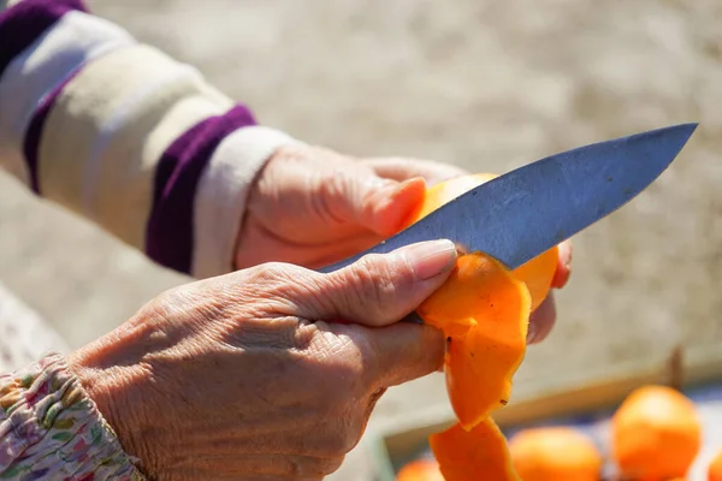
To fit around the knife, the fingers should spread 3.6 cm.
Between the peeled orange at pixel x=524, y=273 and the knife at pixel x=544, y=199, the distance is 4.6 cm.
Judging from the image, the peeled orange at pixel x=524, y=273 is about 7.1 cm long.
